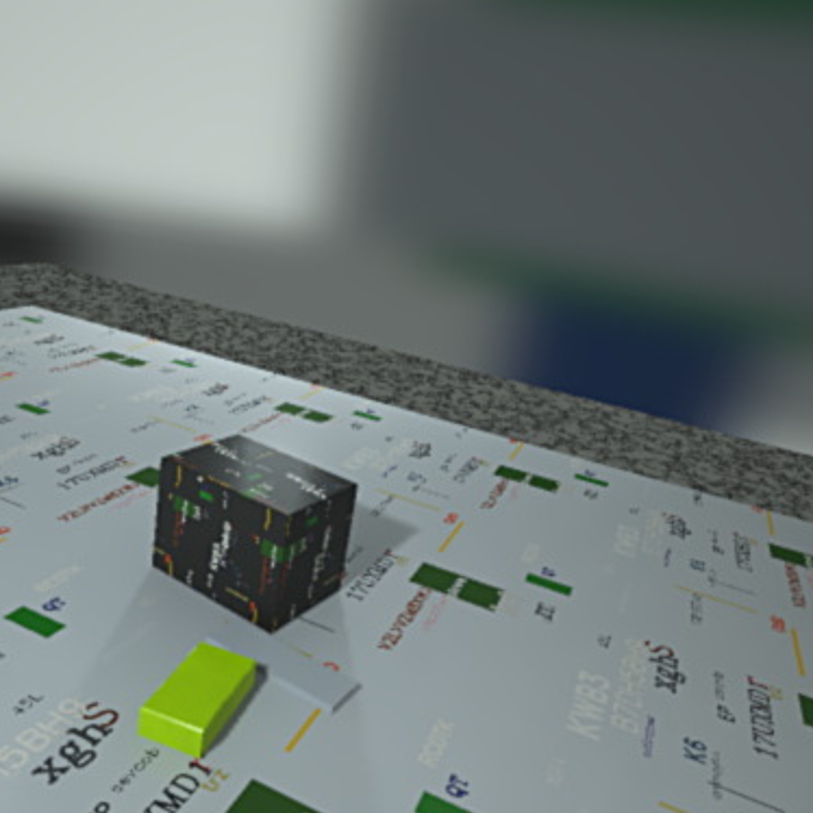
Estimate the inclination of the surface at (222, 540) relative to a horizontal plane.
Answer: about 90°
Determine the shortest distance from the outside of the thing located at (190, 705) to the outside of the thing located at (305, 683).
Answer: about 9 millimeters
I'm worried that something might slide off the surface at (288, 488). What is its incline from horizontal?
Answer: about 0°
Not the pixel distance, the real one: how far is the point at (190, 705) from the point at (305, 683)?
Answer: about 65 millimeters
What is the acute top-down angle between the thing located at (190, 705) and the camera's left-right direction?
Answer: about 76°
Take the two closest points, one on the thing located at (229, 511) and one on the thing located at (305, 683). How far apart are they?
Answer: about 7 millimeters
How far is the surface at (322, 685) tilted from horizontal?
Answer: about 1°
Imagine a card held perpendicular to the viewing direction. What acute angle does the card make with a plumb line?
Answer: about 17°
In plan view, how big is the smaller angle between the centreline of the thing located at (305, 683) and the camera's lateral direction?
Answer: about 28°
